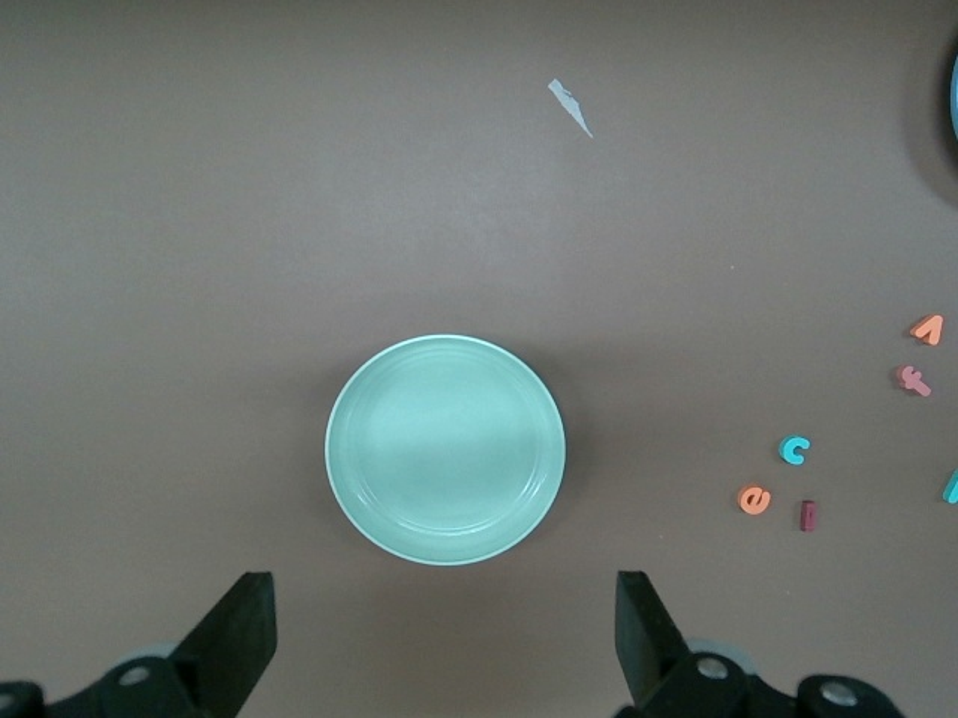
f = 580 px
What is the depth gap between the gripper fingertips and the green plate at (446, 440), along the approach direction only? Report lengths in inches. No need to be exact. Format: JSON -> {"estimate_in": 13}
